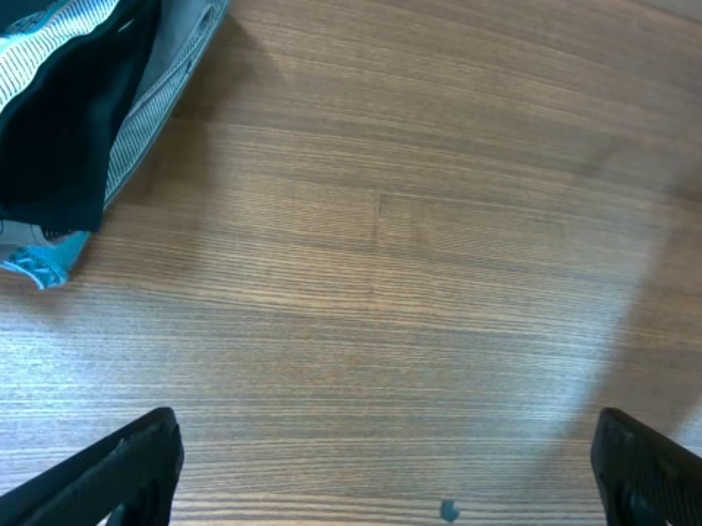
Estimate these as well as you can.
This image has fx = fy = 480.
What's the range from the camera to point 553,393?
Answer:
14.3 inches
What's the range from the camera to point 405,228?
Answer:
14.7 inches
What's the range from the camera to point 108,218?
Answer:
13.0 inches
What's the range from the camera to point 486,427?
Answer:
13.6 inches
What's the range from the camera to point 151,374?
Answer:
12.3 inches
